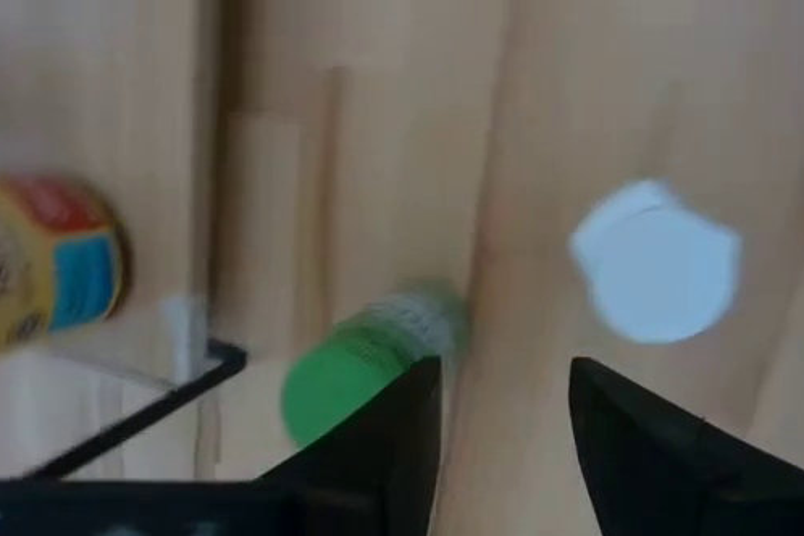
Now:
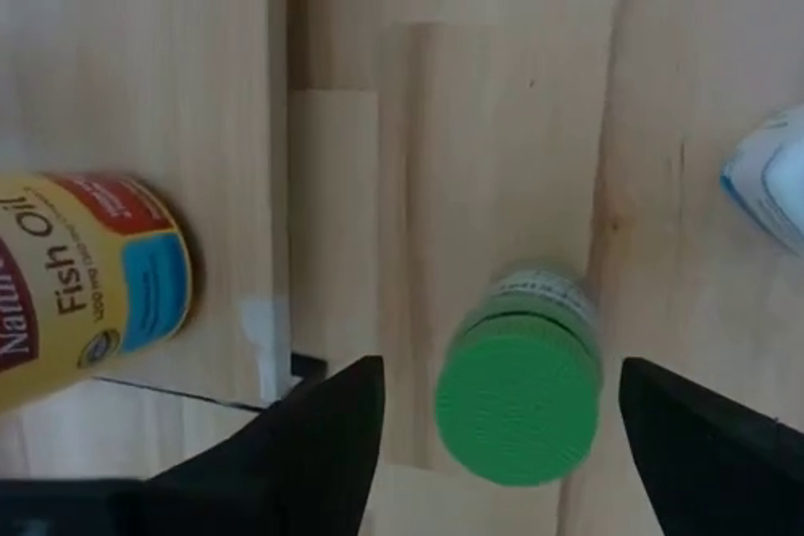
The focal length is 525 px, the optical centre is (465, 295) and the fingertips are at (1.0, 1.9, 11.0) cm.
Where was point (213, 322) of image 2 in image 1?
[140, 310]
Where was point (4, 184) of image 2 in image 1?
out of view
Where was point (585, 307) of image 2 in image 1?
[433, 329]
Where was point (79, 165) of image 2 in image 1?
[33, 162]
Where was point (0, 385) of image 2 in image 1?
out of view
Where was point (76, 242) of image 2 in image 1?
[11, 241]
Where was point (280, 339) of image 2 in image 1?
[195, 330]
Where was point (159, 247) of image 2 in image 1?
[88, 247]
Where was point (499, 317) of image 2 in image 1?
[345, 332]
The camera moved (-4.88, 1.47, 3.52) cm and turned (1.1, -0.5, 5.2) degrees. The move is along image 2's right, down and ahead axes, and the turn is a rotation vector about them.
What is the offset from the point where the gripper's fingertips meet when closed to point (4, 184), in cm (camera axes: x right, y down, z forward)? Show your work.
In image 1: out of view, so can't triangulate
Depth by eye ≈ 15.2 cm
Right of the camera ≈ -13.6 cm
Down from the camera ≈ -3.3 cm
From the fingertips = (right, down, depth) - fingertips = (-13.6, -3.3, 15.2) - (1.0, 1.9, 11.0) = (-14.6, -5.2, 4.2) cm
Would closing now pinch that exact spot? no
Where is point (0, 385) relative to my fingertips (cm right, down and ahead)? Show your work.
In image 1: out of view, so can't triangulate
Depth by eye ≈ 13.6 cm
Right of the camera ≈ -12.2 cm
Down from the camera ≈ 2.4 cm
From the fingertips = (right, down, depth) - fingertips = (-12.2, 2.4, 13.6) - (1.0, 1.9, 11.0) = (-13.2, 0.5, 2.6) cm
Would closing now pinch that exact spot? no
